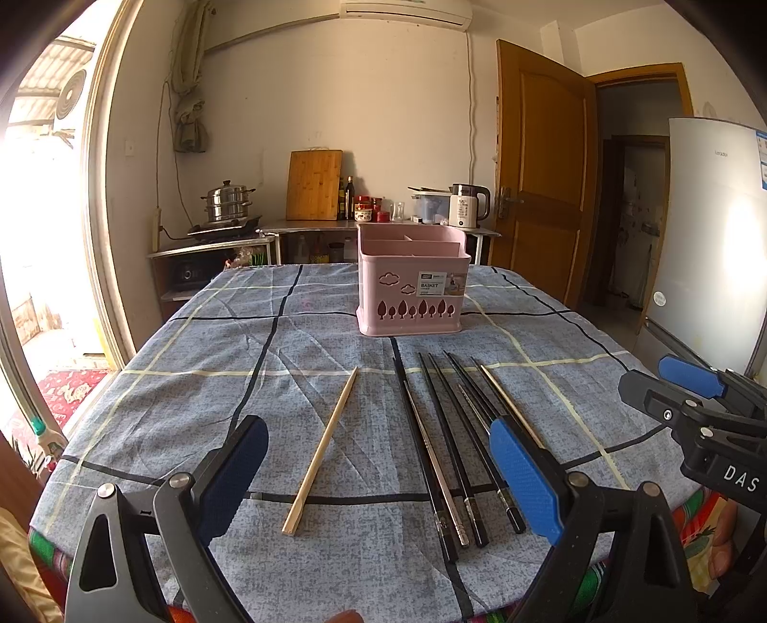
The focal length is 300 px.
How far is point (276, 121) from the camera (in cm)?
134.9
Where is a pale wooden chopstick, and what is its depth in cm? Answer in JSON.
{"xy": [296, 509], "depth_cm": 16.5}
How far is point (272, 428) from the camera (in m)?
0.24
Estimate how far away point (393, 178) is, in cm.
160.3
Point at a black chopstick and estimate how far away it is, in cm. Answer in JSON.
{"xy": [480, 535], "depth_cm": 15.2}
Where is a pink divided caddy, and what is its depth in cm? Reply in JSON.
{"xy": [413, 269], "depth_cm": 36.5}
